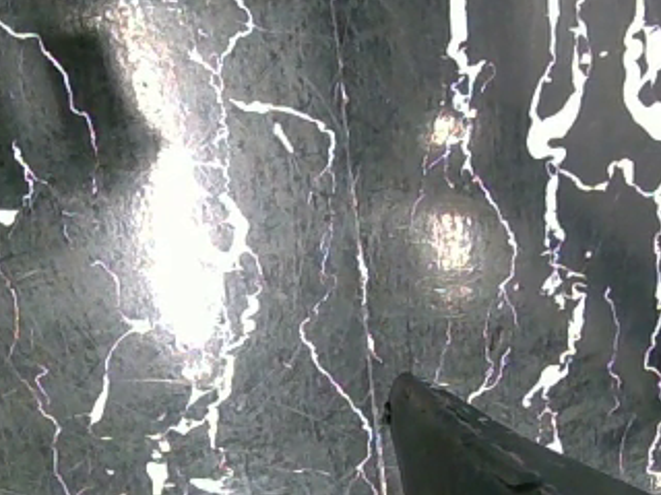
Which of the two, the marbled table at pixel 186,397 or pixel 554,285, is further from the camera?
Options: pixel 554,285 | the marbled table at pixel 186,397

pixel 554,285

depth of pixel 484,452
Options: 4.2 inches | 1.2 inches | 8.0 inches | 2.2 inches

4.2 inches

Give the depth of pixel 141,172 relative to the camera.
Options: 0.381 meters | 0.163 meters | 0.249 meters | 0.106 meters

0.249 meters

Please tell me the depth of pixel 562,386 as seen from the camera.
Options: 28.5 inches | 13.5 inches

13.5 inches

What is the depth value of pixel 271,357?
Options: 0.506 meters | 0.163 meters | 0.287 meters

0.287 meters

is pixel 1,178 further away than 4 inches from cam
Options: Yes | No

Yes

